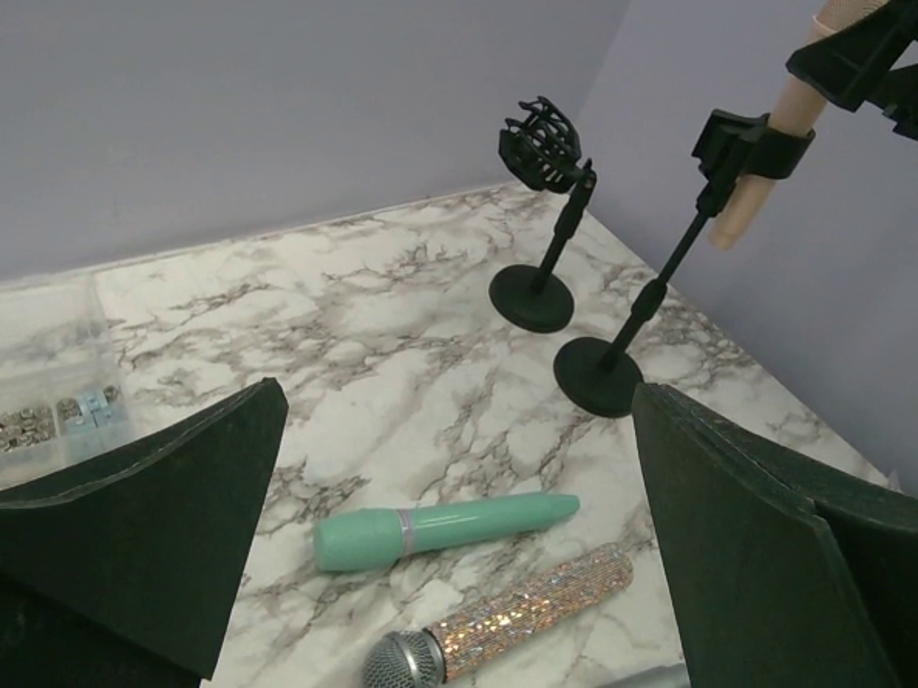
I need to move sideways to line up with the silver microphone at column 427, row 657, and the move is 3 centimeters left.
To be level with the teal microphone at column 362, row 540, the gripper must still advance 8 centimeters.
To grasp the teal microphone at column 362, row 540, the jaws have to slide left.
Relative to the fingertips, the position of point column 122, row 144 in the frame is higher.
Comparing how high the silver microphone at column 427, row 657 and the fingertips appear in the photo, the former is lower.
